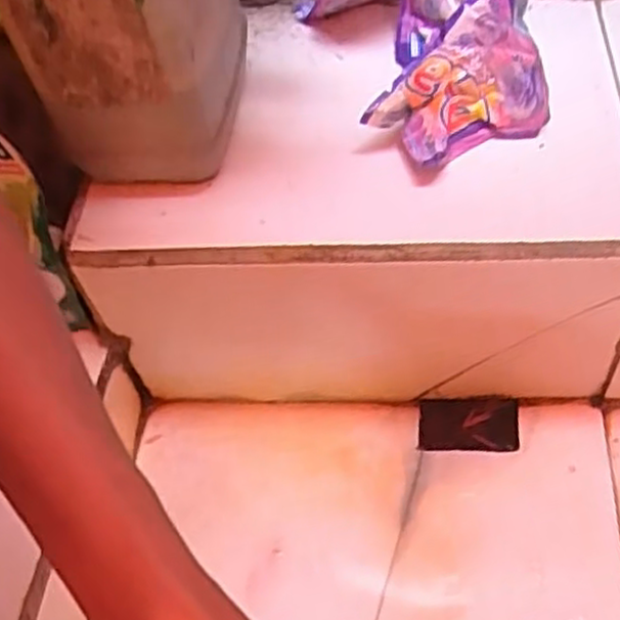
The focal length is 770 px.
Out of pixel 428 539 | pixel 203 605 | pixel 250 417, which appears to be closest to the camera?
pixel 203 605

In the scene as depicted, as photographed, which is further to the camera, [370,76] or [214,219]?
[370,76]

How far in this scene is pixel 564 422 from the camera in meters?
0.65

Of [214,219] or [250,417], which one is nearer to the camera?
[214,219]

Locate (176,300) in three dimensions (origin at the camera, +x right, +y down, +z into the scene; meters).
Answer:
(-0.099, -0.007, 0.583)

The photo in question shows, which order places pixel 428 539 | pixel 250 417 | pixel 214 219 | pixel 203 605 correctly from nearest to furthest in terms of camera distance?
pixel 203 605
pixel 214 219
pixel 428 539
pixel 250 417

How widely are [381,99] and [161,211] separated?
176 mm

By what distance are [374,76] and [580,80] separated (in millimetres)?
166

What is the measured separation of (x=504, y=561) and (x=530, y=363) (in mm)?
156

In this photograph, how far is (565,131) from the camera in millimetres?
561

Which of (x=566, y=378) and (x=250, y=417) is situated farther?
(x=250, y=417)

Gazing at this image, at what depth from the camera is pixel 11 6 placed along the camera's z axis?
1.516 ft

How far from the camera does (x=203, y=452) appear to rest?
2.189ft

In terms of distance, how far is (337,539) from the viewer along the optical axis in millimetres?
611

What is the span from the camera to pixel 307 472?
0.65m

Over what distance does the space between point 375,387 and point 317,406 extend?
59mm

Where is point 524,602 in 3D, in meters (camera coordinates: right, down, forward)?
(0.161, 0.220, 0.565)

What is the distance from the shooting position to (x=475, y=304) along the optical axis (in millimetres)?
555

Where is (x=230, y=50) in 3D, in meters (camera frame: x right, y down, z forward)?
(-0.055, -0.183, 0.549)

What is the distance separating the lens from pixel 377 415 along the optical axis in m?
0.68

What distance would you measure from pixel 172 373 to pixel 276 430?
0.10 meters

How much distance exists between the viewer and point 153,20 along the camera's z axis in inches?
18.00

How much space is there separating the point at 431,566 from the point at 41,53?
45.2 centimetres
